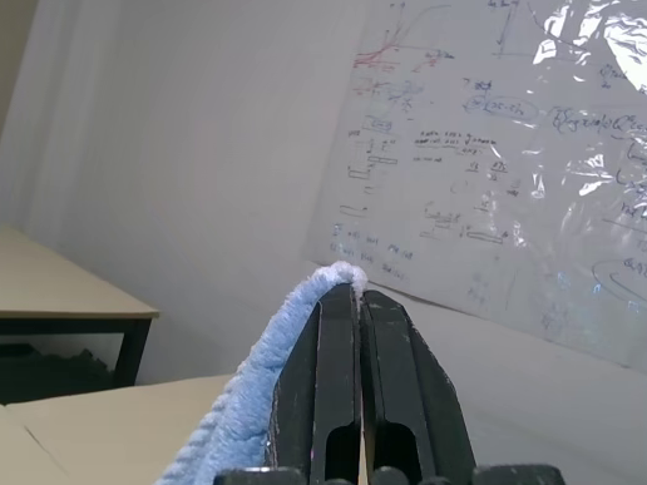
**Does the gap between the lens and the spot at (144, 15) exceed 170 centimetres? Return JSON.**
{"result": true}

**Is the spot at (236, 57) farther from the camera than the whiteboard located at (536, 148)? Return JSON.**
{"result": true}

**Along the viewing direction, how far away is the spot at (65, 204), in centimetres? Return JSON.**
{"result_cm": 222.7}

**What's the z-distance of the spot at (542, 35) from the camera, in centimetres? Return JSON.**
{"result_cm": 131.7}

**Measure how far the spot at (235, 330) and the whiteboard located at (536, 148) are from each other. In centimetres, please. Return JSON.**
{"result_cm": 106.6}

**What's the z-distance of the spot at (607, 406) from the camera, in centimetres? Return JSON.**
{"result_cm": 113.4}

